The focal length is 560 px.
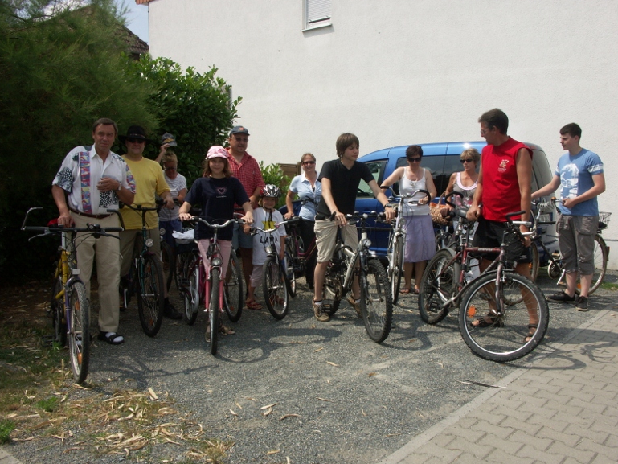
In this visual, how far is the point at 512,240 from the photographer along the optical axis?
504 cm

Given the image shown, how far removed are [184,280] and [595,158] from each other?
4797 millimetres

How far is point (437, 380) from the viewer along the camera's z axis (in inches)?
174

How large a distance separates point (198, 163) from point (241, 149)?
238cm

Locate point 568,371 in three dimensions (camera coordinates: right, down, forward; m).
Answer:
(2.12, 1.14, 4.59)

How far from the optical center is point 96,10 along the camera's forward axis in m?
6.26

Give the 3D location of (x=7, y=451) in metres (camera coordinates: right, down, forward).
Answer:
(-1.79, 1.30, 3.34)

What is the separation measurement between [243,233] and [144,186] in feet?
4.16

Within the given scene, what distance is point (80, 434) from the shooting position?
3535 millimetres

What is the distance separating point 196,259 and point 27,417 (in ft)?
7.21

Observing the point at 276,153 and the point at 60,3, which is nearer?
the point at 60,3

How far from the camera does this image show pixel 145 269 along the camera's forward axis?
5577 millimetres

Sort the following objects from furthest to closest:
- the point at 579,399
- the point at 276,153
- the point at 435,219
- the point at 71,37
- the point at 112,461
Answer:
the point at 276,153 > the point at 435,219 > the point at 71,37 > the point at 579,399 > the point at 112,461

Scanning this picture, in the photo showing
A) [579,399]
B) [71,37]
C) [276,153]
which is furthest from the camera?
[276,153]

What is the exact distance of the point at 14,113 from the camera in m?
5.41

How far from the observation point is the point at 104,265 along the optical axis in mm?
5179

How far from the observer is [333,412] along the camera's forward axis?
12.7 feet

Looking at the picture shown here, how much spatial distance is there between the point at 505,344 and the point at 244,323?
8.69 ft

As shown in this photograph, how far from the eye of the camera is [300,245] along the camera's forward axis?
25.0ft

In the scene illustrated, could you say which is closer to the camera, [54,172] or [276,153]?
[54,172]

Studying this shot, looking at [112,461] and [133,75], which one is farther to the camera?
[133,75]

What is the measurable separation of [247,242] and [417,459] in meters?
3.75

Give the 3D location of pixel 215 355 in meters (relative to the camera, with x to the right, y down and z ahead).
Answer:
(-0.83, 1.09, 5.01)
